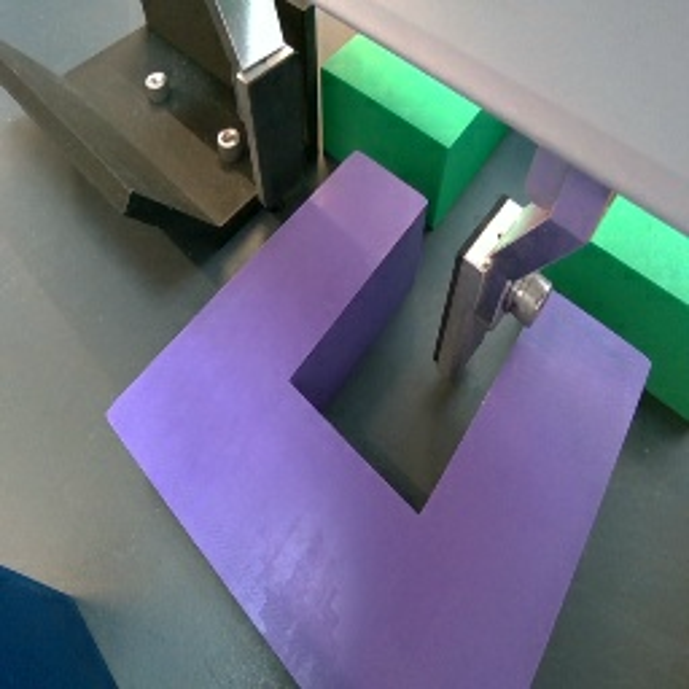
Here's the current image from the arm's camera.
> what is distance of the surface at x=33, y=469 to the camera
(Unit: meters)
roughly 0.128m
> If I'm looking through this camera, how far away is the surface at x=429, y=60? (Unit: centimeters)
roughly 7.1cm
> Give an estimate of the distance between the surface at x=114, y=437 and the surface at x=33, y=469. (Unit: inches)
roughly 0.9in
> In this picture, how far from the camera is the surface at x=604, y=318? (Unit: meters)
roughly 0.136m
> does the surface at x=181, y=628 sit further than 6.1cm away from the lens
yes
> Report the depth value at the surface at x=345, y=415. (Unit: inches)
roughly 5.3in
